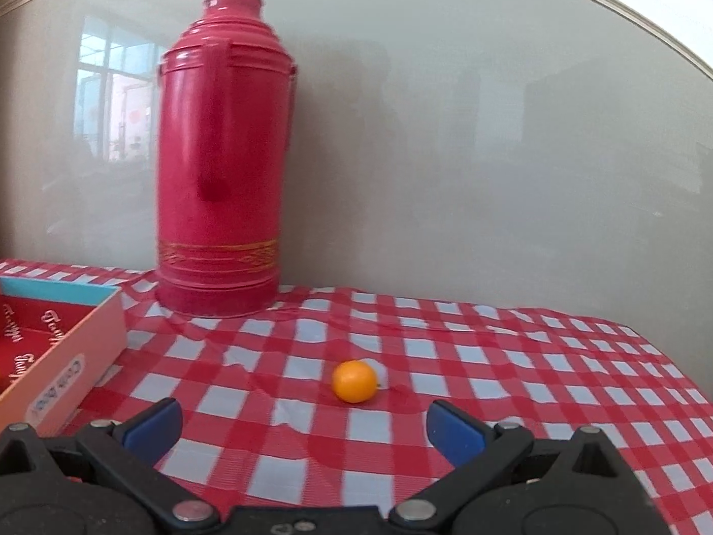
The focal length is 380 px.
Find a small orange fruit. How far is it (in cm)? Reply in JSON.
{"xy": [353, 379], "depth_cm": 26.2}
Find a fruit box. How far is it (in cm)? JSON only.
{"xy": [59, 352], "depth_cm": 20.3}
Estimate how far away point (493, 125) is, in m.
0.41
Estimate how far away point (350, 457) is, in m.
0.22
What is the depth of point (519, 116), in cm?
39.5
